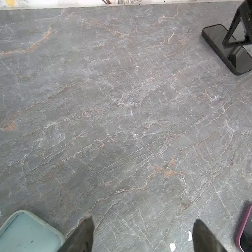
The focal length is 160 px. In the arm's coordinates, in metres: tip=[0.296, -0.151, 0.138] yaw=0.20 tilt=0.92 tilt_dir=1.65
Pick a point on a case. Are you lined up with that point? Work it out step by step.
Case: pixel (17, 243)
Spot straight below the gripper: (127, 220)
Gap right in the picture ≈ -0.130 m
Gap up in the picture ≈ -0.022 m
Picture right, in the arm's axes = (cos(yaw), sin(yaw)) = (cos(0.20), sin(0.20)) = (0.980, 0.199)
Picture up, in the arm's axes = (-sin(yaw), cos(yaw)) = (-0.199, 0.980)
Move = gap right * picture right + gap up * picture up = -0.130 * (0.980, 0.199) + (-0.022) * (-0.199, 0.980) = (-0.123, -0.047) m
Goal = tip + move = (0.296, -0.151) + (-0.123, -0.047) = (0.173, -0.198) m
Distance to move = sqrt((-0.123)^2 + (-0.047)^2) = 0.132 m
Lined up (within 0.02 m)? 0.132 >= 0.02, so no
